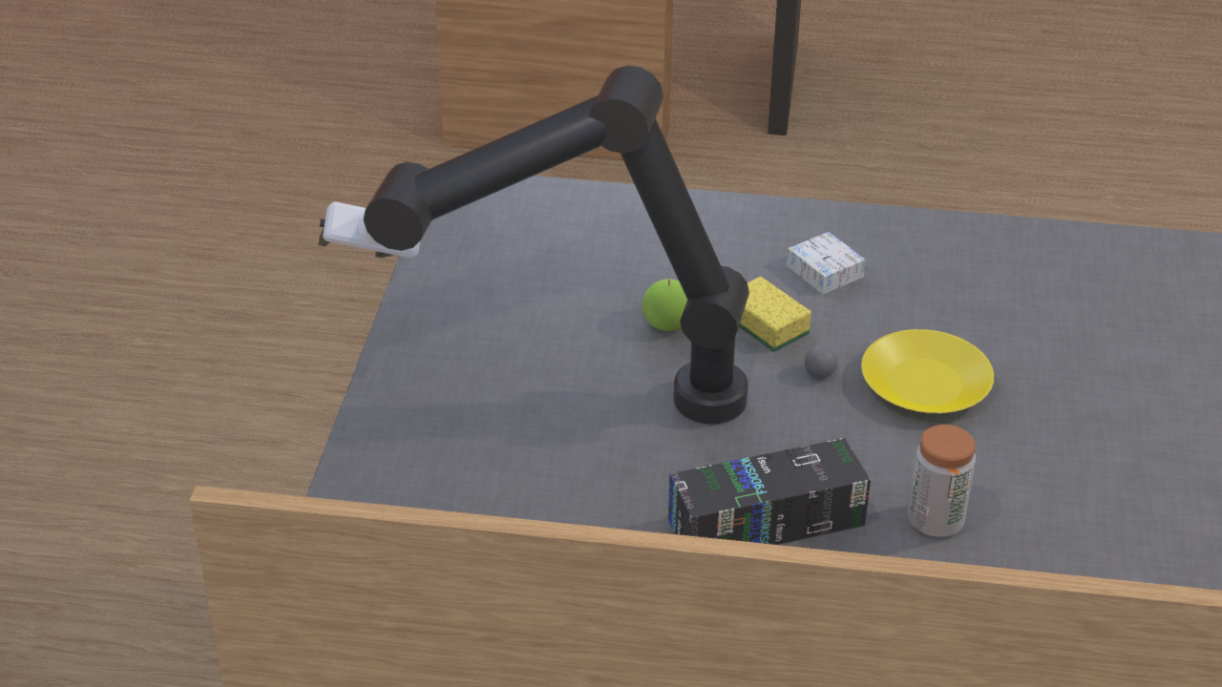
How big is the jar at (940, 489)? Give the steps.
Real size ≈ 12.4 cm
Opposite edges: (934, 535), (950, 425)
Size in the image = √((950 − 934)² + (535 − 425)²) = 111 px
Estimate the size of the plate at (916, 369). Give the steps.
Real size ≈ 15.6 cm
Opposite edges: (862, 360), (993, 382)
Size in the image = √((993 − 862)² + (382 − 360)²) = 133 px
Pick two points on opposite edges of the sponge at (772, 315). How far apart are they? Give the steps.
Real size ≈ 6.9 cm
Opposite edges: (756, 339), (787, 295)
Size in the image = √((787 − 756)² + (339 − 295)²) = 54 px
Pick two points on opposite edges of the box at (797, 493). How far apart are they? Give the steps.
Real size ≈ 22.0 cm
Opposite edges: (668, 520), (869, 479)
Size in the image = √((869 − 668)² + (520 − 479)²) = 205 px
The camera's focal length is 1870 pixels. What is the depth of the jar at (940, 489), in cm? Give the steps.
Depth = focal length × real size / size in the image = 1870 × 12.4 / 111 = 208.9 cm
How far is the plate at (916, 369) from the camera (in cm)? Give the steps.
Depth = focal length × real size / size in the image = 1870 × 15.6 / 133 = 219.3 cm
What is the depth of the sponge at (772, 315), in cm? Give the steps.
Depth = focal length × real size / size in the image = 1870 × 6.9 / 54 = 238.9 cm
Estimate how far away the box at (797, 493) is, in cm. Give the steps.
Depth = focal length × real size / size in the image = 1870 × 22.0 / 205 = 200.7 cm
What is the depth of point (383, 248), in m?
2.092
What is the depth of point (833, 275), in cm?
236.2
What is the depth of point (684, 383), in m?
2.178
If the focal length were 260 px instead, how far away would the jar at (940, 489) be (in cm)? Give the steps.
Depth = focal length × real size / size in the image = 260 × 12.4 / 111 = 29.0 cm
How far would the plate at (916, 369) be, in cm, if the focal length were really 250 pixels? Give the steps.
Depth = focal length × real size / size in the image = 250 × 15.6 / 133 = 29.3 cm
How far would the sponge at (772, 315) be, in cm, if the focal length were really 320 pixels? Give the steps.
Depth = focal length × real size / size in the image = 320 × 6.9 / 54 = 40.9 cm
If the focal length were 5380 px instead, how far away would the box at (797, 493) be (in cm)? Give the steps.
Depth = focal length × real size / size in the image = 5380 × 22.0 / 205 = 577.4 cm
